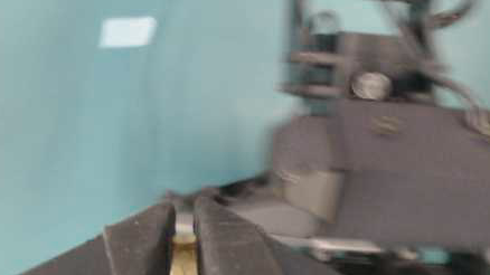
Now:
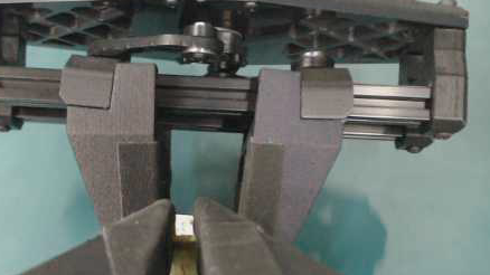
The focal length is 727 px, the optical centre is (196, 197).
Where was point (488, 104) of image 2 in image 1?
out of view
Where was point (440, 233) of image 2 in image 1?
out of view
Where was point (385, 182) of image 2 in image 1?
out of view
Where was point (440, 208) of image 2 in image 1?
out of view
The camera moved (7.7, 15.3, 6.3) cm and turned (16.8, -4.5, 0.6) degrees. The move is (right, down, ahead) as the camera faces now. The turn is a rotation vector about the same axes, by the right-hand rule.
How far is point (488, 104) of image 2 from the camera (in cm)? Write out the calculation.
Same point in image 1: out of view, so can't triangulate
Estimated depth ~ 29.5 cm
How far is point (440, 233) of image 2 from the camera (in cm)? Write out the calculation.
Same point in image 1: out of view, so can't triangulate
Estimated depth ~ 25.7 cm
